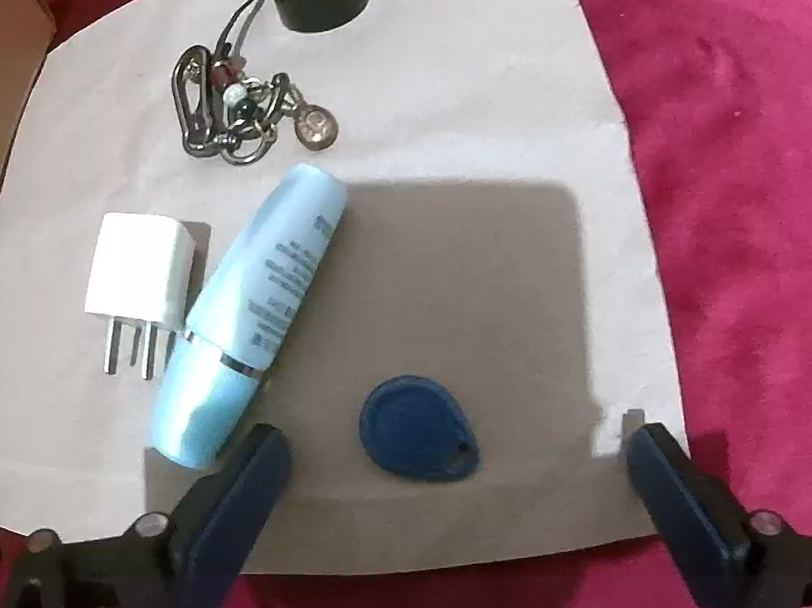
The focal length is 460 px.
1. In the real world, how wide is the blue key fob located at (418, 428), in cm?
3 cm
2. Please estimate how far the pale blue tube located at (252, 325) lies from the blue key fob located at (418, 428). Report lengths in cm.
5 cm
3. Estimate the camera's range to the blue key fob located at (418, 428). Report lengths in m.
0.11 m
